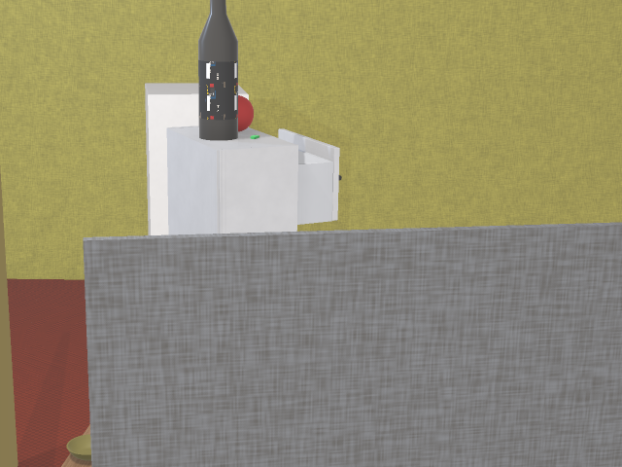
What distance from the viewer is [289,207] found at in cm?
193.1

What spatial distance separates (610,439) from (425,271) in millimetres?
502

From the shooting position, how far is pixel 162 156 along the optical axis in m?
4.740

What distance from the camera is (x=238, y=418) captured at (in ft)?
5.631

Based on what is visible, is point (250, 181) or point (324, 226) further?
point (324, 226)

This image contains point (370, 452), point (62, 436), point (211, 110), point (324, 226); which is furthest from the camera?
point (324, 226)

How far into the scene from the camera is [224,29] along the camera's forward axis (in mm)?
1902

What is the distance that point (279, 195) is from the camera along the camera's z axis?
1915mm

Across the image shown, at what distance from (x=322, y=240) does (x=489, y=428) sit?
476mm

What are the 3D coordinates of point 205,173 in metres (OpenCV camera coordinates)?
(-0.199, -0.113, 1.904)

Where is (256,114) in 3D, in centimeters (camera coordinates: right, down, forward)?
(-30.1, -65.3, 554.8)

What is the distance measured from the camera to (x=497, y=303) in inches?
68.93

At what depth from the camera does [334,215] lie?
200.0cm

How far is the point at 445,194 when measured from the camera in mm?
5692

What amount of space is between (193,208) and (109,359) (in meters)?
0.430

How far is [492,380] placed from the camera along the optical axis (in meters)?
1.788

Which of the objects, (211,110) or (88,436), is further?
(88,436)

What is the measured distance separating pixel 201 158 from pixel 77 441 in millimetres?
658

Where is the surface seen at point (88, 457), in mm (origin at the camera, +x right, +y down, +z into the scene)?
(-445, 449, 2026)

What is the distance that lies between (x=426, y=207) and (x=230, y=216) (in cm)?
391.4

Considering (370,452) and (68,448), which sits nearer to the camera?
(370,452)

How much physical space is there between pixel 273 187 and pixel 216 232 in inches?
5.40

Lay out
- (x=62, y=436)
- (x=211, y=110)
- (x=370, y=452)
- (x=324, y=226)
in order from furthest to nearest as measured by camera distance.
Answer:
(x=324, y=226) > (x=62, y=436) > (x=211, y=110) > (x=370, y=452)
